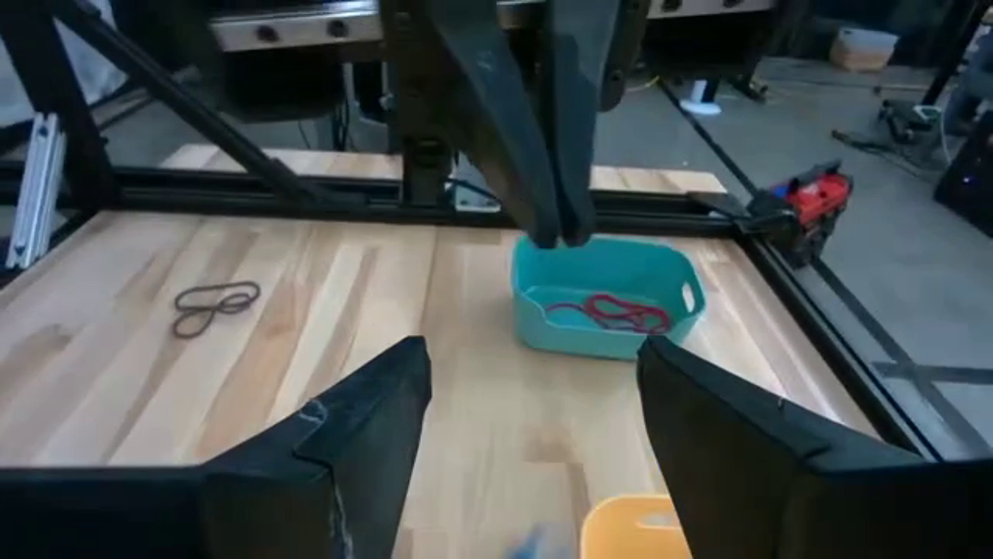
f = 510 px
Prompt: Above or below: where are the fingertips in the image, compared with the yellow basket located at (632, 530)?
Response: above

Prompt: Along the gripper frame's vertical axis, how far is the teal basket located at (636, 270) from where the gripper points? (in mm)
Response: 105 mm down

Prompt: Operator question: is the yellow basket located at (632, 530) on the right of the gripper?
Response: yes

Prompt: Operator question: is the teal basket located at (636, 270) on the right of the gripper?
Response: yes

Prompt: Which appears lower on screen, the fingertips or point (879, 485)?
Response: point (879, 485)

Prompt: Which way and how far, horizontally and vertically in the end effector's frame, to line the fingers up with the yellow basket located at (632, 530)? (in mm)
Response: 62 mm right, 163 mm down

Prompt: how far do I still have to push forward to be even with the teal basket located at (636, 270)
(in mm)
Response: 344 mm

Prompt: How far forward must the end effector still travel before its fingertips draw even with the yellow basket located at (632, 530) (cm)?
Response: 10.5 cm

